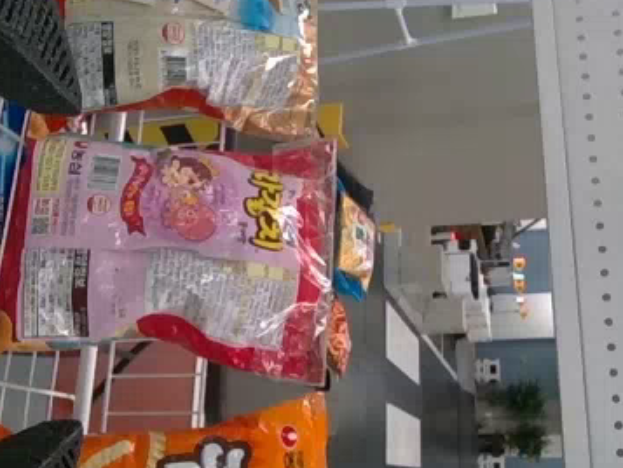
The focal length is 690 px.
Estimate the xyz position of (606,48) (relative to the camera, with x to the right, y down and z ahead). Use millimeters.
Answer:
(205, -130, 473)

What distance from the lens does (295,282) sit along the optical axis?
467mm

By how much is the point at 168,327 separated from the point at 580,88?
0.321 metres

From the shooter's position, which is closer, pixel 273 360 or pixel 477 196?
pixel 273 360

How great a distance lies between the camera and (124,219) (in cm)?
43.7

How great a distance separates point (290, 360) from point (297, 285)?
0.167ft

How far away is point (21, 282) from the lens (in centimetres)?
42.4

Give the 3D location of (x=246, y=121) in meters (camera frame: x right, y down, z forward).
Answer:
(-0.050, -0.087, 0.543)

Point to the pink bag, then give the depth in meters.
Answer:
[156,257], 0.436 meters

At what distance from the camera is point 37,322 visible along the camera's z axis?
1.383ft

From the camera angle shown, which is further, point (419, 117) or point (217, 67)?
point (419, 117)

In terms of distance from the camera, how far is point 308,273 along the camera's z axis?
0.474 meters

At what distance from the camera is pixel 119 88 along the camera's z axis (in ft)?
1.581

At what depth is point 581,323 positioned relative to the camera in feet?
1.375

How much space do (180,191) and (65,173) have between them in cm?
7.1

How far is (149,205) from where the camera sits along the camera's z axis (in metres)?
0.443

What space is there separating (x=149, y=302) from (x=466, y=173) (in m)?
1.742

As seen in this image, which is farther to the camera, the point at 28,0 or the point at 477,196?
the point at 477,196
